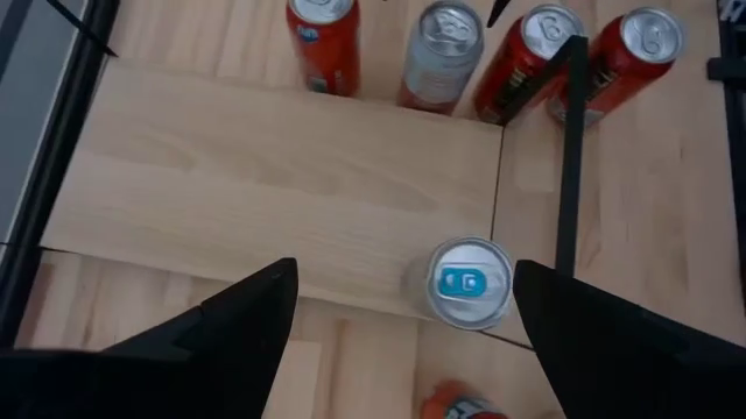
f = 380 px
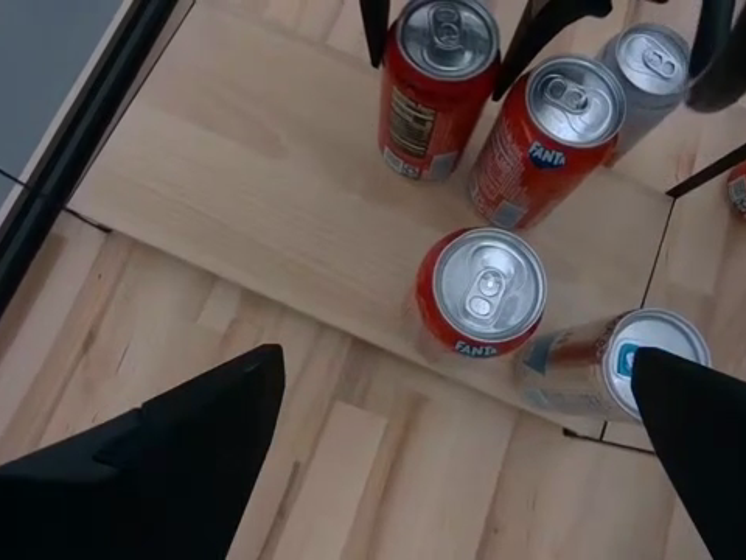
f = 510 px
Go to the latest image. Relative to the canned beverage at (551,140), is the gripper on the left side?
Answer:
Yes
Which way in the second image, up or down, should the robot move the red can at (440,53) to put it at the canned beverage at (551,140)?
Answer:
down
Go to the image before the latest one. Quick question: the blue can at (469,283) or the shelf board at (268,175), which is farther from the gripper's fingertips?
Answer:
shelf board
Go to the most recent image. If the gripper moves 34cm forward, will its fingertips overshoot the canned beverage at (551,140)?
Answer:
Yes
